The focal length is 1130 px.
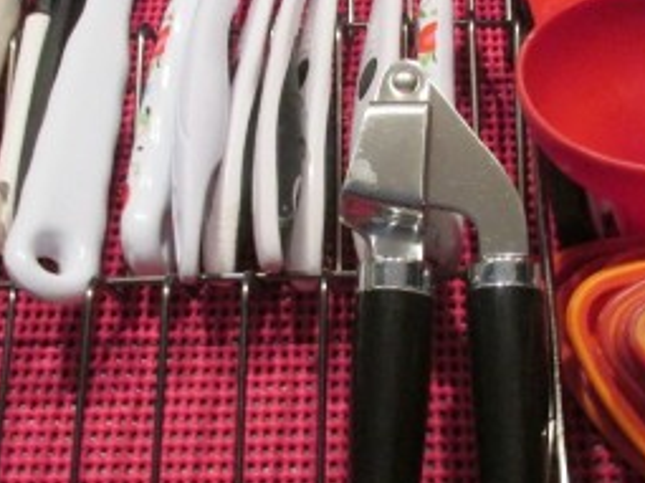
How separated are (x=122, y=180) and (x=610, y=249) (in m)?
0.24

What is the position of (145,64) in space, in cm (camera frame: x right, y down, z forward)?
(-9, -9, 59)

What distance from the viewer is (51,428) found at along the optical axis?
0.51m

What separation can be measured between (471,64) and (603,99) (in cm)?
8

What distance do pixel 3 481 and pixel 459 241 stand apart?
0.22 meters

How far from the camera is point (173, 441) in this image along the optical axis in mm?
498

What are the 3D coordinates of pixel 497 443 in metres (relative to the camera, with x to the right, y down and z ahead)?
(0.06, 0.07, 0.42)

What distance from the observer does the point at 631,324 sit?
1.42 feet

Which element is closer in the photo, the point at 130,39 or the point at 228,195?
the point at 228,195

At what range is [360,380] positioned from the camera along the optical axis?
1.40 feet

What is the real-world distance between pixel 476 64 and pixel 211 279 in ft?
0.60

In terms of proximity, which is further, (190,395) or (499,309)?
(190,395)

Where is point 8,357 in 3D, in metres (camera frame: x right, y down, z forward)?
(-0.14, 0.05, 0.51)

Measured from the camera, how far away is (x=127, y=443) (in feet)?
1.65

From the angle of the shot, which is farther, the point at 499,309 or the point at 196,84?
the point at 196,84

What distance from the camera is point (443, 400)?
19.7 inches

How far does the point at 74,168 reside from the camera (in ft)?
1.70

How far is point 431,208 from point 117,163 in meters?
0.19

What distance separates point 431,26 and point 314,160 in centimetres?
10

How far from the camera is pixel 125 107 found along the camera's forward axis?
59 cm

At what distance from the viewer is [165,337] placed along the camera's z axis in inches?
19.8
